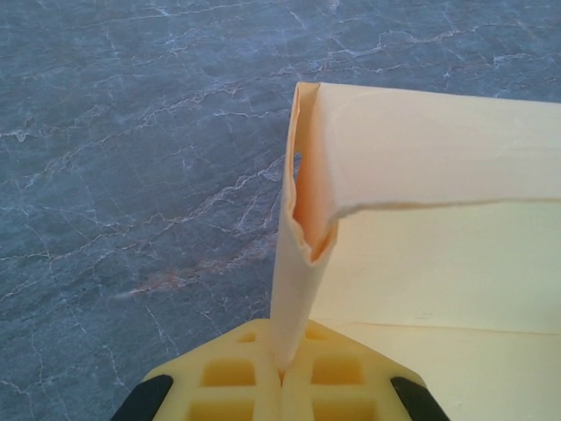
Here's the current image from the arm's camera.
Which is nearest the camera out of the spot at pixel (364, 394) and the spot at pixel (117, 100)?
=> The spot at pixel (364, 394)
Which is nearest the camera out of the spot at pixel (49, 135) and the spot at pixel (106, 27)?
=> The spot at pixel (49, 135)
Which is nearest the camera out of the spot at pixel (226, 102) and the spot at pixel (526, 79)?
=> The spot at pixel (226, 102)
What is the depth value of the spot at pixel (187, 120)?
=> 21.2 centimetres
Give the 3D distance separating the spot at pixel (364, 394) and the spot at pixel (526, 79).
=> 30.3 centimetres
Measure the straight-line distance from the spot at pixel (187, 120) to the spot at pixel (117, 100).
=> 4.7 centimetres
